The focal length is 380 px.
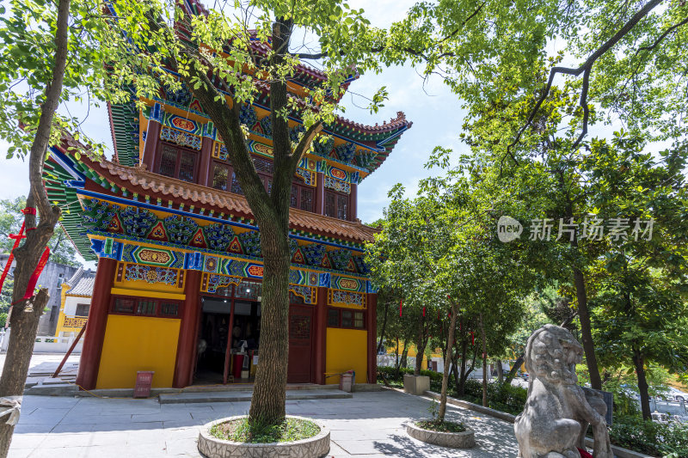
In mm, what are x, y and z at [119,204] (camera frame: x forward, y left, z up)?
(8133, 4846, 539)

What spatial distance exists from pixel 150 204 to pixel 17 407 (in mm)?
5900

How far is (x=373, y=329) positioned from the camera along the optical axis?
11977 millimetres

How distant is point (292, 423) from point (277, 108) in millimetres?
4895

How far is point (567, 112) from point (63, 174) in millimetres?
11026

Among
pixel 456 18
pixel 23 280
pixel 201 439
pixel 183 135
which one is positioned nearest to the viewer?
pixel 23 280

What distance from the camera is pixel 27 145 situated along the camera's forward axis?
14.7 feet

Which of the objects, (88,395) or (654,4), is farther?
(88,395)

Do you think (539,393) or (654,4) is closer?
(539,393)

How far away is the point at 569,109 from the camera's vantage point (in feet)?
29.3

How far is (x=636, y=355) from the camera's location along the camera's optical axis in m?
8.03

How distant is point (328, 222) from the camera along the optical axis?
11773mm

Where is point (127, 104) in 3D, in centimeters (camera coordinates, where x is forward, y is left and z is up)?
(1034, 595, 343)

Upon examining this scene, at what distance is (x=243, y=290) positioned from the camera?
406 inches

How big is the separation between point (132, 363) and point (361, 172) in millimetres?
8931

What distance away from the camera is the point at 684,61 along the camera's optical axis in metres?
8.52

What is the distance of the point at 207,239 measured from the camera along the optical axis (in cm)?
956

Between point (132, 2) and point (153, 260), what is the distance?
5.70 meters

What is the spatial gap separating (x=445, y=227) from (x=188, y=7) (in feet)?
30.1

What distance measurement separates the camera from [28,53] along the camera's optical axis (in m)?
3.65

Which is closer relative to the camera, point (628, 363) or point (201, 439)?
point (201, 439)

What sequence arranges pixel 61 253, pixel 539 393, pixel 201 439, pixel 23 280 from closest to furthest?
pixel 23 280 → pixel 539 393 → pixel 201 439 → pixel 61 253

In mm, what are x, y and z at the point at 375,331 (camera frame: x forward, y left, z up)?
(11984, -1001, -3262)
